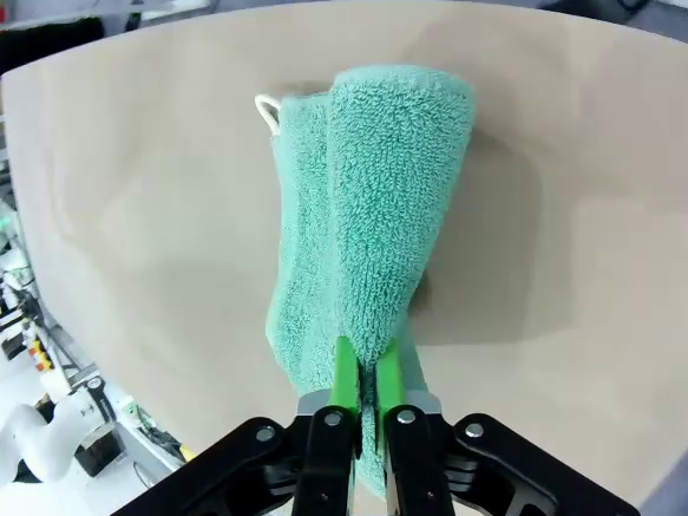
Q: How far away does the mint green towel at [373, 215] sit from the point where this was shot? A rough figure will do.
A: Approx. 13 cm
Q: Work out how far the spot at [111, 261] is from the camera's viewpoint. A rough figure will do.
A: Approx. 52 cm
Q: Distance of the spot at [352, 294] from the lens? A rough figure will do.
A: Approx. 14 cm
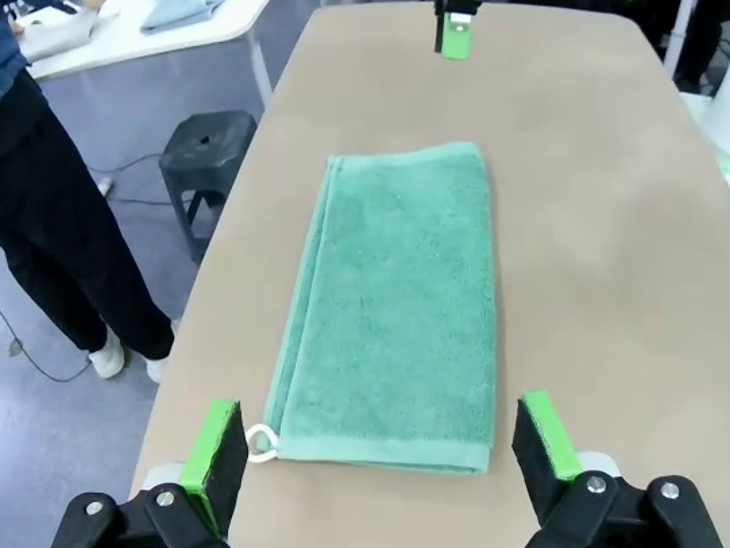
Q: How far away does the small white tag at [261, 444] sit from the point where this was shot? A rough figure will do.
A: Approx. 37 cm
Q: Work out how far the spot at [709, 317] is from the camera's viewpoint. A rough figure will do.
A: Approx. 38 cm
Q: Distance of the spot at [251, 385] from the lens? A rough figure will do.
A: Approx. 40 cm
